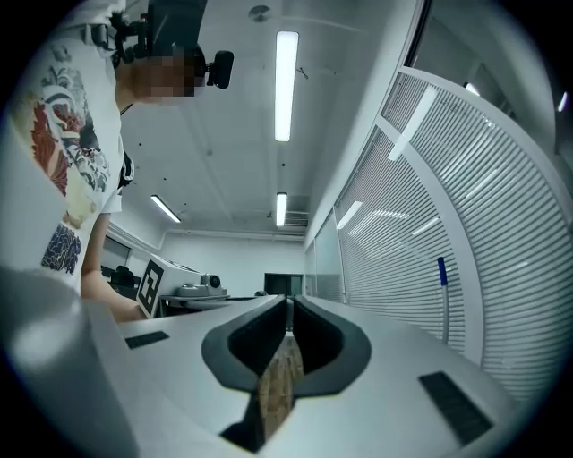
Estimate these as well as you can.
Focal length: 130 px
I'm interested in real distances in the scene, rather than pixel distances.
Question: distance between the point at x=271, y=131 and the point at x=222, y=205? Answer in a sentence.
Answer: The straight-line distance between the point at x=271, y=131 and the point at x=222, y=205 is 249 centimeters.

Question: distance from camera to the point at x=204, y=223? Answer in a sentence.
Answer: Along the camera's viewing axis, the point at x=204, y=223 is 432 centimeters out.

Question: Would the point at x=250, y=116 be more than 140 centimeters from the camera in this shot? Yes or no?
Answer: Yes

